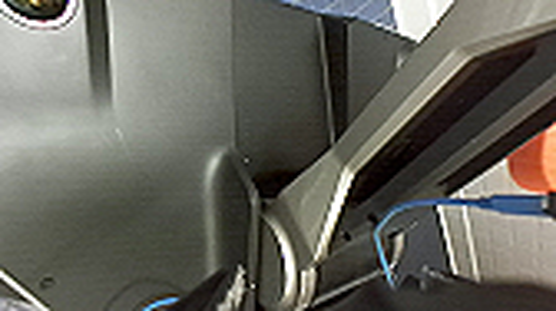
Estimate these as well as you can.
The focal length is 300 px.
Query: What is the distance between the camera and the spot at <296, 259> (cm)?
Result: Somewhere near 28.2 centimeters.
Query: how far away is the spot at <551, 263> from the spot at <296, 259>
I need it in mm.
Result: I'd say 1317 millimeters.
